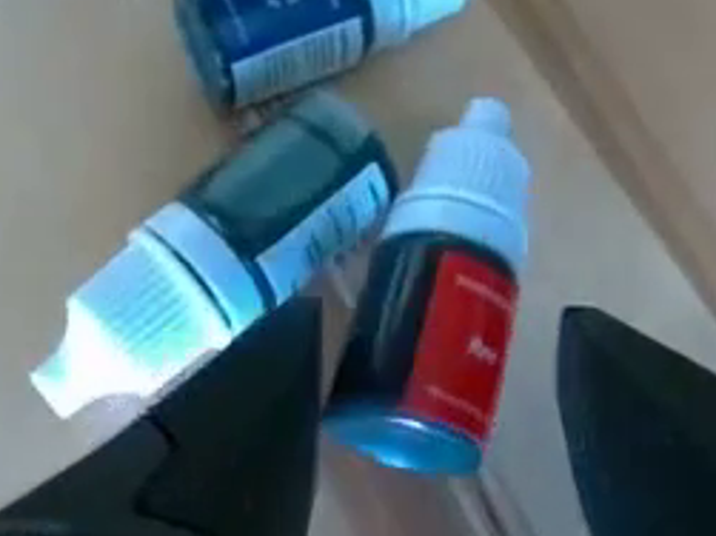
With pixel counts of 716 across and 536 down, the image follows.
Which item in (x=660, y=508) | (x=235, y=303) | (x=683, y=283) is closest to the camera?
(x=660, y=508)

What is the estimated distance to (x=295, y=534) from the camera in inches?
3.53

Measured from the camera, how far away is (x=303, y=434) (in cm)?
8.9

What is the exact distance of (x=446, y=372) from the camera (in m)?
0.10

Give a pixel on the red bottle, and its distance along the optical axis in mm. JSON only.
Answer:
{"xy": [429, 323], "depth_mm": 106}

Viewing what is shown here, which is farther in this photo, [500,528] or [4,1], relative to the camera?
[4,1]

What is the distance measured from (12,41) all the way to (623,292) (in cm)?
9.9

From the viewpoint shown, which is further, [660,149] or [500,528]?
[660,149]

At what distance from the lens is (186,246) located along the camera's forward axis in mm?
109

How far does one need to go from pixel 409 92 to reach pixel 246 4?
3.0 cm

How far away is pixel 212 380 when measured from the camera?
0.08 m

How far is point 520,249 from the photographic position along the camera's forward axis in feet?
0.39

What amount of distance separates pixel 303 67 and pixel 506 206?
36 millimetres

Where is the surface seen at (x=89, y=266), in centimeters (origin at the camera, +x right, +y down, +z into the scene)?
(-3.6, 0.0, 12.5)

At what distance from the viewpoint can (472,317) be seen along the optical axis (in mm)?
108

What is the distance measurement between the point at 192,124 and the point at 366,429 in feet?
0.18

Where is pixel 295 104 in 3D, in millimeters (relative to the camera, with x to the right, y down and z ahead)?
(-8, -22, 120)

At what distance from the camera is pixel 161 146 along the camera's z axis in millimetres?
134
